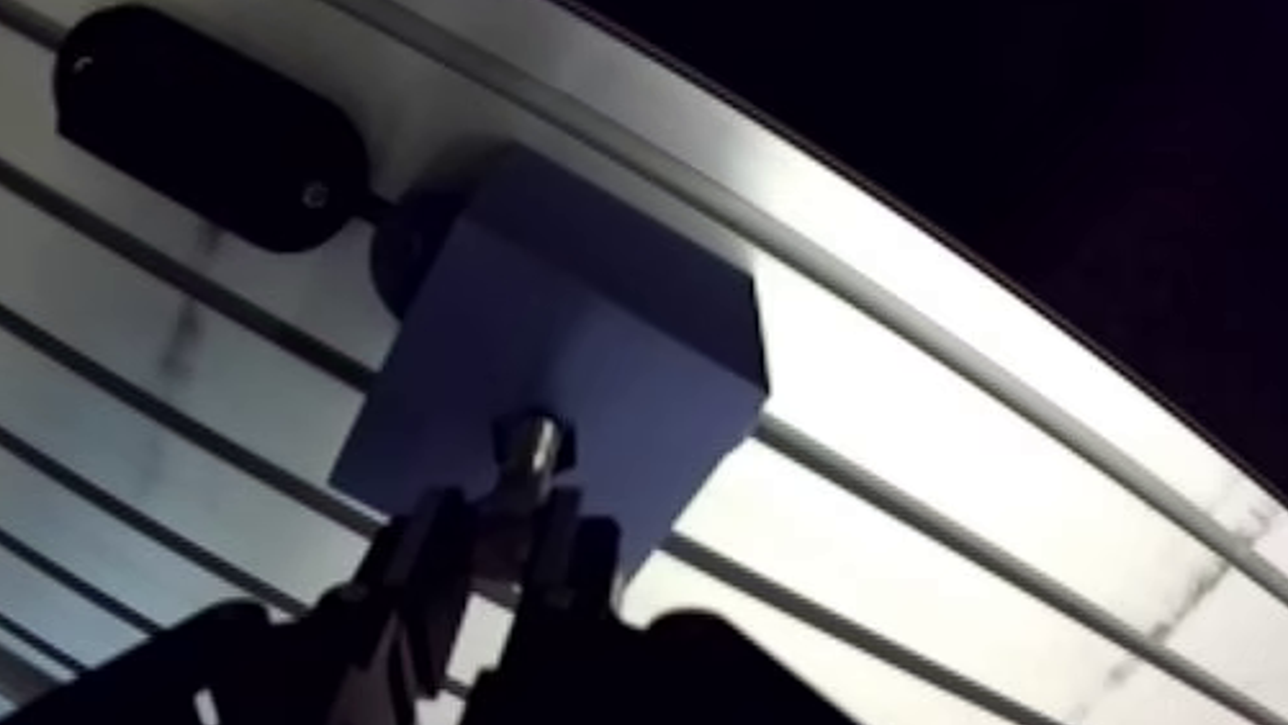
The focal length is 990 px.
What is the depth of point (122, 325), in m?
0.277
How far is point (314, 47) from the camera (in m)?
0.237
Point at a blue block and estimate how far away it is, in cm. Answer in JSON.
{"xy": [579, 317], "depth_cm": 19.9}
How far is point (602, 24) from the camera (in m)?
0.237
